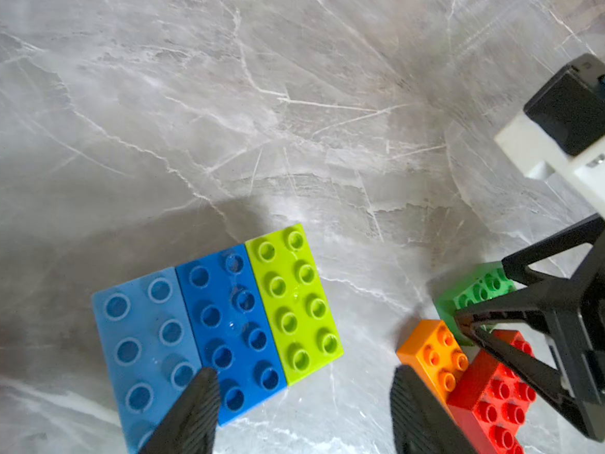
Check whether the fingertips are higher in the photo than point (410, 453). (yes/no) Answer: yes
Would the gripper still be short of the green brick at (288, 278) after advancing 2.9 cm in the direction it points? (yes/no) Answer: yes
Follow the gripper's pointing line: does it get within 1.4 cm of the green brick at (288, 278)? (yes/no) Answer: no
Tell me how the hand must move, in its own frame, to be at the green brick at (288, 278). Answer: 0.8 cm to the left, 2.3 cm down, 6.9 cm forward
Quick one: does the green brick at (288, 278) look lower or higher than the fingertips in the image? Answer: higher
